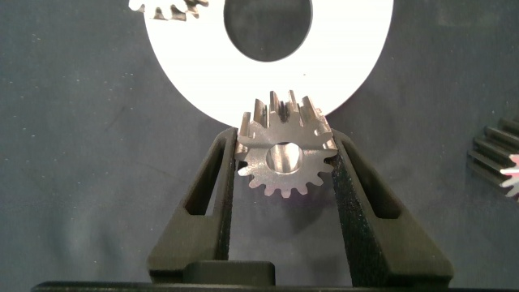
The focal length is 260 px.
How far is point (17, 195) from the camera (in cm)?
20.2
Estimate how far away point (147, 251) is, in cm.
22.4
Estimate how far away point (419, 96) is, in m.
0.18
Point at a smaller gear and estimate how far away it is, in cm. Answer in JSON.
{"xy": [285, 150], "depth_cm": 11.3}
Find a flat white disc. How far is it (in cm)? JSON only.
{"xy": [186, 57], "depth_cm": 15.8}
